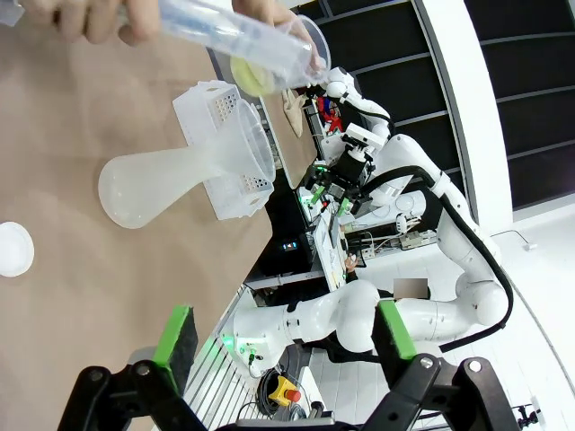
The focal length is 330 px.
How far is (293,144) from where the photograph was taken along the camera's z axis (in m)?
1.97

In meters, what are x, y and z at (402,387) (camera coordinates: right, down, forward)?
(0.037, 0.054, 0.091)

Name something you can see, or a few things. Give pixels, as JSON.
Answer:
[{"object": "frosted conical flask", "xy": [166, 184]}]

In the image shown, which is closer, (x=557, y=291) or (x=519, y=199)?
(x=557, y=291)

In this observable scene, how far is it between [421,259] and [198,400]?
4.05 meters

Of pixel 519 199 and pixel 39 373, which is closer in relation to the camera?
pixel 39 373

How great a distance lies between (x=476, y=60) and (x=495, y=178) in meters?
1.61

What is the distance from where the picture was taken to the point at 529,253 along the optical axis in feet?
10.57

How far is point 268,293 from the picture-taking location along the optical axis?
2.64 m

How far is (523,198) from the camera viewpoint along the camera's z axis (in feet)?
12.56

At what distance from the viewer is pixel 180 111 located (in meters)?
0.60

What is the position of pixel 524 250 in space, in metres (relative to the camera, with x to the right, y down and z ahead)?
(2.997, 0.374, 3.323)

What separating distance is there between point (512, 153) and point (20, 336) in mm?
4922

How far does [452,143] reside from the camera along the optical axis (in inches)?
156.52

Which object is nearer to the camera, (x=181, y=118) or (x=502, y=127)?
(x=181, y=118)

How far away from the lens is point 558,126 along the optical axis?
3.31 metres

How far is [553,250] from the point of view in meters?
3.04

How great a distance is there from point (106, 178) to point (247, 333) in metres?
0.58
